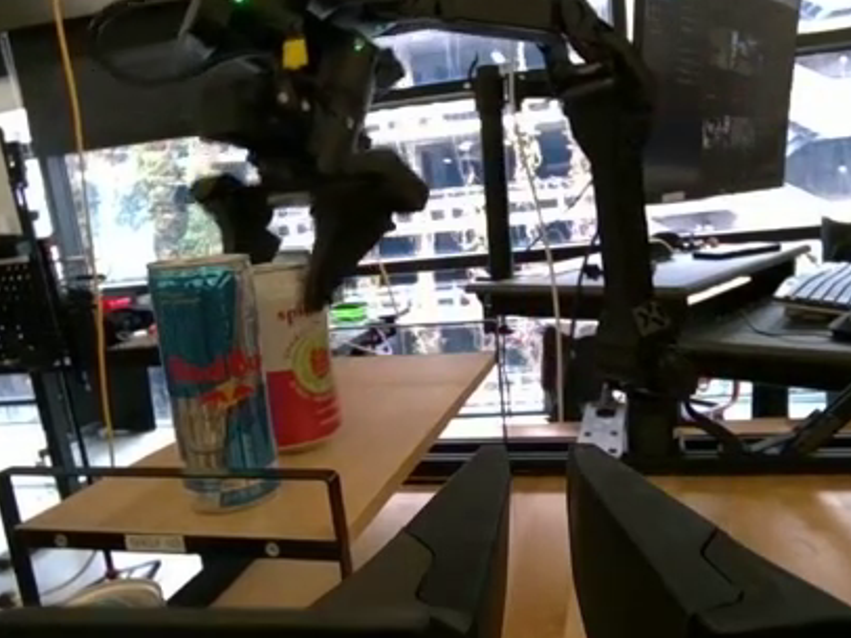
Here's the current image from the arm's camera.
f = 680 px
<question>Would moving the gripper to the right take it toward the tall blue-and-silver can at column 219, row 378? Answer yes or no.</question>
<answer>No</answer>
<question>gripper too close to the pink-and-red can at column 302, row 357. which way should it move sideways, left or right?</question>
<answer>Right</answer>
